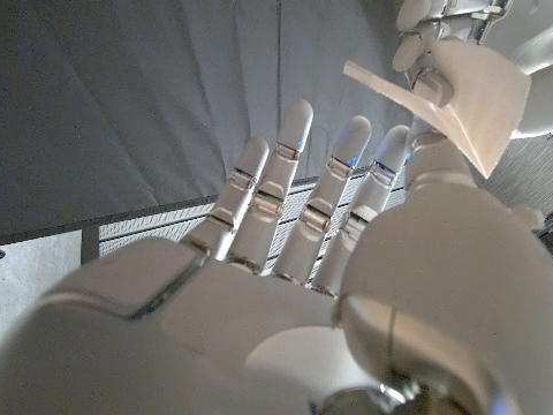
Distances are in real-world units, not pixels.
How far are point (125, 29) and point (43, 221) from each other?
527 millimetres

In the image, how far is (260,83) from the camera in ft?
1.98

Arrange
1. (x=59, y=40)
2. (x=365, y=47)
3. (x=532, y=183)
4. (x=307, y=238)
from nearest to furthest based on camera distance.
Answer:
(x=307, y=238) < (x=59, y=40) < (x=365, y=47) < (x=532, y=183)

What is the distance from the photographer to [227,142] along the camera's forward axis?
69.6 cm

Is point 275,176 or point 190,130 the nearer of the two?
point 275,176

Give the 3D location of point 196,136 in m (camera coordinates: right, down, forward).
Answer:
(-0.190, -0.159, 0.663)

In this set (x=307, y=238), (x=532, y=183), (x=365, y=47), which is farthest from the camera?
(x=532, y=183)

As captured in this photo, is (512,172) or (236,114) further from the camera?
(512,172)

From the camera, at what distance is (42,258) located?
1147 mm

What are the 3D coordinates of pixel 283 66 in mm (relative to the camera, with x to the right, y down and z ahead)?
(21, -292, 588)

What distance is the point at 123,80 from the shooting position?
0.53 meters

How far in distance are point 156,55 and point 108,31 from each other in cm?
7.0

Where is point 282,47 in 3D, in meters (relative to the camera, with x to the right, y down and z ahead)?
(0.017, -0.313, 0.558)

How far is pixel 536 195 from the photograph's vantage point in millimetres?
1500

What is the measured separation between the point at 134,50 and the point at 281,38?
0.899 ft

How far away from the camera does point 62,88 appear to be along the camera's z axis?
1.702ft

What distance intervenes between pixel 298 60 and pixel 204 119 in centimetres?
25.1

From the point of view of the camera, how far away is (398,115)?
0.81 metres

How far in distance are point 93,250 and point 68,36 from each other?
1.27 meters

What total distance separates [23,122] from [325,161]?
0.71 meters

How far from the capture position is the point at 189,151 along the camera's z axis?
687 millimetres

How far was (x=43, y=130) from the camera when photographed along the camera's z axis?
567mm

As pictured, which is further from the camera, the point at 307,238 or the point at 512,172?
the point at 512,172
